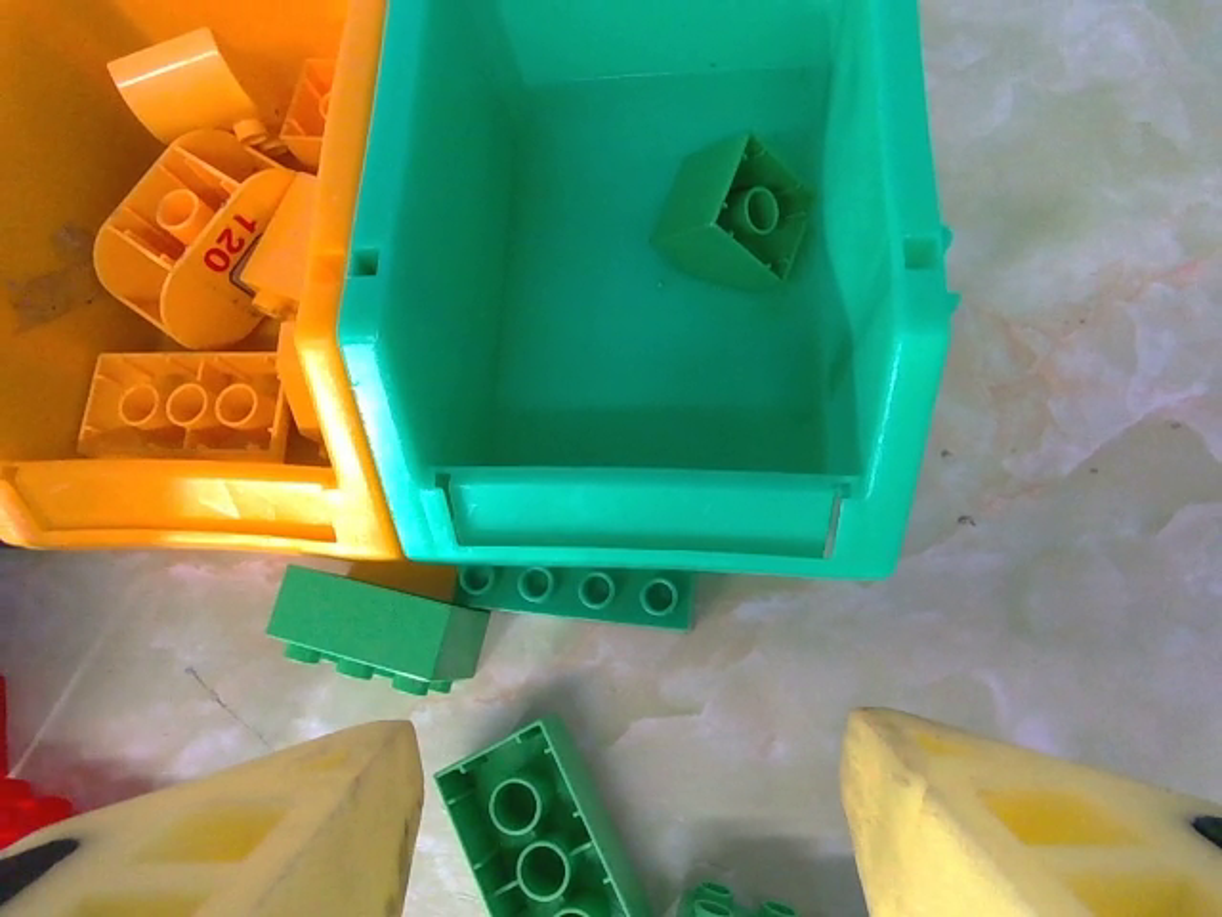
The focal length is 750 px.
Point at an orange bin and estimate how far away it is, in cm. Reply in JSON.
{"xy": [191, 501], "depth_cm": 19.2}
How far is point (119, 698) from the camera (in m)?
0.23
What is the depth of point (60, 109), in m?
0.21
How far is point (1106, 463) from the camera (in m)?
0.20
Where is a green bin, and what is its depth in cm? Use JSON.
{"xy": [650, 516], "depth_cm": 17.4}
